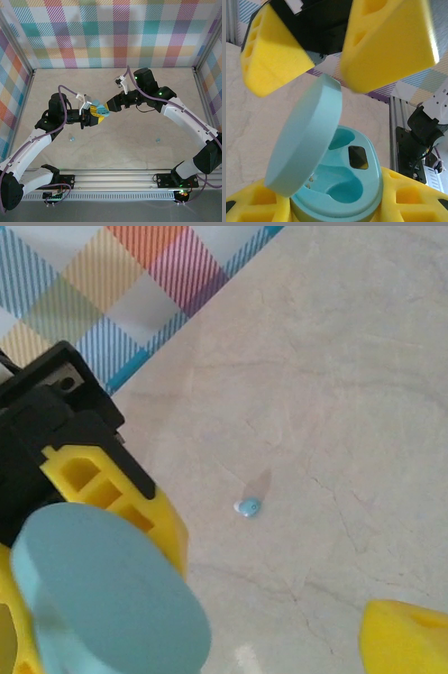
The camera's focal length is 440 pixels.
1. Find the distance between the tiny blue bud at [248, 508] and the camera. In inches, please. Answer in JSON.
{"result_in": 17.4}
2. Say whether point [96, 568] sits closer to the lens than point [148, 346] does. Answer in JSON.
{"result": true}
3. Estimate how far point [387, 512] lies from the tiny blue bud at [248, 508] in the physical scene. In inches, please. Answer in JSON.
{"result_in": 5.0}
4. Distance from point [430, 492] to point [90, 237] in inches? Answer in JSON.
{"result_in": 20.1}
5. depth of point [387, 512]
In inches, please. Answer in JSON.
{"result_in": 15.0}
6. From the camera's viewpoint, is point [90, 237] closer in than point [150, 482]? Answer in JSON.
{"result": false}
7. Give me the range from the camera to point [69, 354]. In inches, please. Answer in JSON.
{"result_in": 6.4}
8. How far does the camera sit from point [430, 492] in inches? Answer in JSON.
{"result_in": 14.6}
